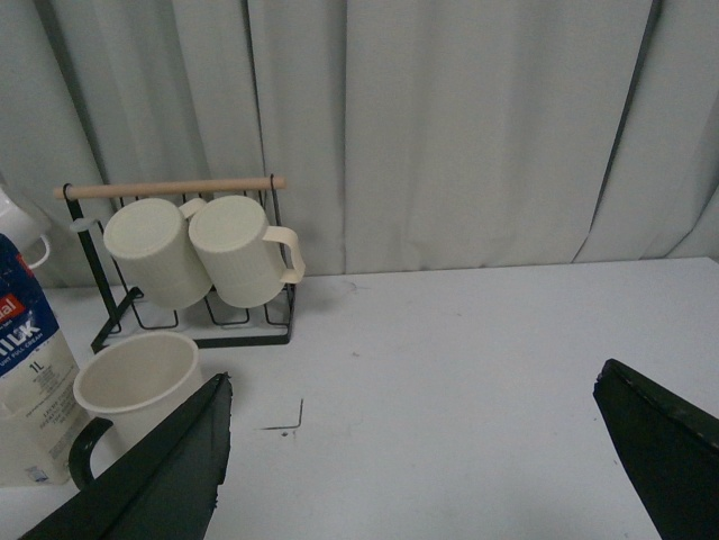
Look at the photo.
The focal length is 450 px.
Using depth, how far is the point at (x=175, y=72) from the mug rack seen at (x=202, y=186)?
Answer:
Somewhere around 122 mm.
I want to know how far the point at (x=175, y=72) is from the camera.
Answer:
Somewhere near 474 mm.
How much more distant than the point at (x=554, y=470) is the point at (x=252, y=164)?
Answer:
155 mm, approximately.
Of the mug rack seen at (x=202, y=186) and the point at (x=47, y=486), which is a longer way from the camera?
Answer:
That would be the mug rack seen at (x=202, y=186).
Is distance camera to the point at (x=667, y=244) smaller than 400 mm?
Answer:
No
